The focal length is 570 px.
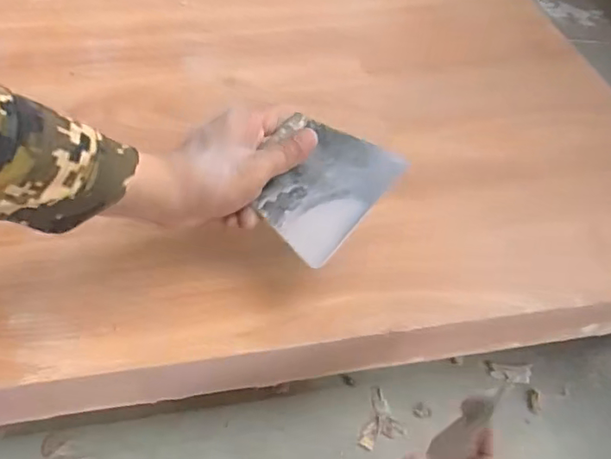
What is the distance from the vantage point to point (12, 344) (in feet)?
1.304

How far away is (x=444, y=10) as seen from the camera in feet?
2.268

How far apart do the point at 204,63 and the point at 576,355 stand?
47.1 centimetres

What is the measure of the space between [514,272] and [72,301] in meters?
0.340

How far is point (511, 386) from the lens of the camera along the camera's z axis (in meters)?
0.501

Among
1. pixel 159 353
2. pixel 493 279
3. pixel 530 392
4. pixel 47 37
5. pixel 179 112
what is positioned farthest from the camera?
pixel 47 37

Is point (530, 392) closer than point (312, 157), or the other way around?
point (312, 157)

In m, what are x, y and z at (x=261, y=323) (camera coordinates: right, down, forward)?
(-0.032, 0.069, 0.417)

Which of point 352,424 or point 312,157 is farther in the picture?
point 352,424

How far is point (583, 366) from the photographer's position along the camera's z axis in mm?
515

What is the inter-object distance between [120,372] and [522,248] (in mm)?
323

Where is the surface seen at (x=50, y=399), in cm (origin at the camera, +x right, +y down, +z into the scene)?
(-17.8, 11.8, 39.5)

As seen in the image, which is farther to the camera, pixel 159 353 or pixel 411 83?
pixel 411 83

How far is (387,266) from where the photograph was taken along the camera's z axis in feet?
1.494

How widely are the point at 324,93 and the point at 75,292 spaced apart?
1.024 ft

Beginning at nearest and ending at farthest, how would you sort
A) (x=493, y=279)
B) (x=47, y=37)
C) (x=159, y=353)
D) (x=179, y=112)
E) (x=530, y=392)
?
(x=159, y=353) → (x=493, y=279) → (x=530, y=392) → (x=179, y=112) → (x=47, y=37)

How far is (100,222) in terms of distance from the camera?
1.546 feet

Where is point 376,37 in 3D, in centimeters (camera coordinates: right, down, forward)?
(8.2, -22.1, 64.7)

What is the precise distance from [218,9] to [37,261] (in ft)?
1.293

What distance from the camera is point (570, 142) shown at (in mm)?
542

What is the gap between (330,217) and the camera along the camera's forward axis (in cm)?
41.5

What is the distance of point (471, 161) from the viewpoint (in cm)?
52.2

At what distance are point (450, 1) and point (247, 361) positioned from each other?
537 mm
